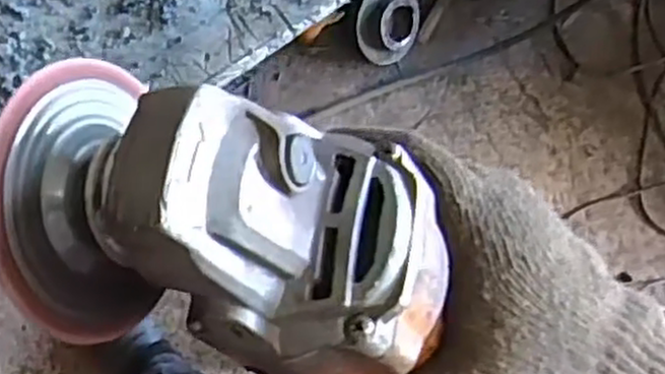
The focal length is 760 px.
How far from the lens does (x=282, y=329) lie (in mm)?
209

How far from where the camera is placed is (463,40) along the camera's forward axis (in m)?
1.321

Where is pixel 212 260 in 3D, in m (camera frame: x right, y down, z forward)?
(-0.031, 0.019, 0.192)

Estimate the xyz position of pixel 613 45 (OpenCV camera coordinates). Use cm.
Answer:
(48.7, -24.8, 136.8)

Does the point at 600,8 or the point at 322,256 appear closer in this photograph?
the point at 322,256

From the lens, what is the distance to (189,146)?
0.629 feet

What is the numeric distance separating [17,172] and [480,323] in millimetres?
147

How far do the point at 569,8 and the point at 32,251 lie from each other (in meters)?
1.257

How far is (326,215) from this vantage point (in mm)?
215

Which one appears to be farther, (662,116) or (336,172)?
(662,116)

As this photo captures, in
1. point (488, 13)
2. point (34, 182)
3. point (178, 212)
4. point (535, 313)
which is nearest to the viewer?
point (178, 212)

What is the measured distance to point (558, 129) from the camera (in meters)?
1.365

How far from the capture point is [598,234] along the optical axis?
137.8cm

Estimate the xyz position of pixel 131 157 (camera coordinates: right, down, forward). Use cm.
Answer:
(-5.2, -0.8, 19.3)

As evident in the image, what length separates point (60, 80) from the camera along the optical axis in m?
0.216

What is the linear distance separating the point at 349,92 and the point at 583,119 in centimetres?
41.6

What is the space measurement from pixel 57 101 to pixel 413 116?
1.110 meters

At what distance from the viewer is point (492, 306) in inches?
9.62

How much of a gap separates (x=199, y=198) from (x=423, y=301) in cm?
7.7

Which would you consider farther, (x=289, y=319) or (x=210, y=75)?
(x=210, y=75)

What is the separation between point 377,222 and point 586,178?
4.021 feet

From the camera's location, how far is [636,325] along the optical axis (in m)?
0.265

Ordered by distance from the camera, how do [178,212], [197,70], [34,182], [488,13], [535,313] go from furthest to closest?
[488,13]
[197,70]
[535,313]
[34,182]
[178,212]
